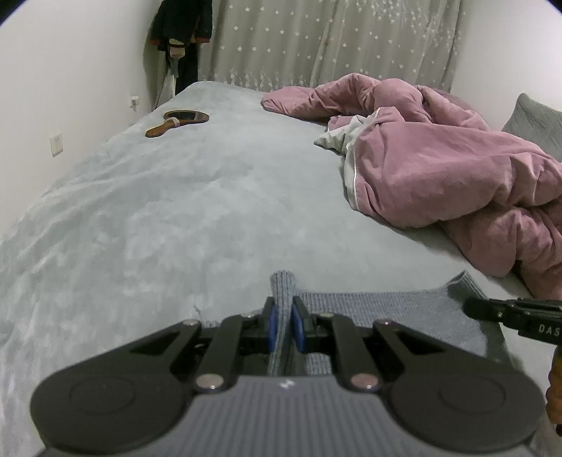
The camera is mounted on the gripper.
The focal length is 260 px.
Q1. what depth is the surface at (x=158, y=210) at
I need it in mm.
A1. Approx. 288 millimetres

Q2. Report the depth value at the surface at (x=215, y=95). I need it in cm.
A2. Approx. 90.9 centimetres

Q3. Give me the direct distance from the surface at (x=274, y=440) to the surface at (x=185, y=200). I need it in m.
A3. Approx. 0.319 metres

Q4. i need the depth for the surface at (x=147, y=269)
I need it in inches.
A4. Approx. 8.5 inches

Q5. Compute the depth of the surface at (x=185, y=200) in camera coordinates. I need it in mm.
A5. Approx. 317 millimetres

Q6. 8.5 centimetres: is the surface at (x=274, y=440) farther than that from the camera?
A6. Nope

